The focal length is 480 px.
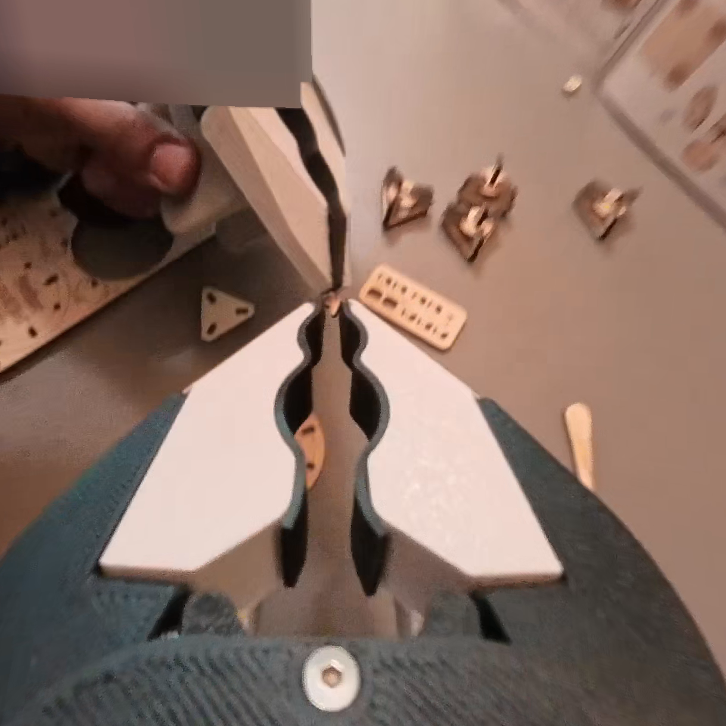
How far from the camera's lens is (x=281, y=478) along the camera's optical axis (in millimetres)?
77

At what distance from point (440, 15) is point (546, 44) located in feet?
0.25

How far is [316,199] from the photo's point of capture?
0.468 ft

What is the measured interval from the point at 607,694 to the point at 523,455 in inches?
1.47

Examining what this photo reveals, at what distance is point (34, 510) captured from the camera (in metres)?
0.20

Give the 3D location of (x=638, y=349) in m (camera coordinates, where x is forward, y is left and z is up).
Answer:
(0.256, -0.141, 0.008)

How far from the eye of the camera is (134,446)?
8.1cm

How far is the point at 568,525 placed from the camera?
2.88 inches

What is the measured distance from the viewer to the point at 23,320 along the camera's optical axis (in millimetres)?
221

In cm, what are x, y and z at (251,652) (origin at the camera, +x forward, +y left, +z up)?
(5.2, 1.2, -3.1)

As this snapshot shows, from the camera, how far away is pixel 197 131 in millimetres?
155

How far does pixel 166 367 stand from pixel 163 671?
0.19 metres

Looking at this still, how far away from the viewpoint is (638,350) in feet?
0.84

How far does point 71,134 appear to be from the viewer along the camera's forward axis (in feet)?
0.57

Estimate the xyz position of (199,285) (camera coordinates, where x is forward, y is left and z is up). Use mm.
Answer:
(242, 85, 41)
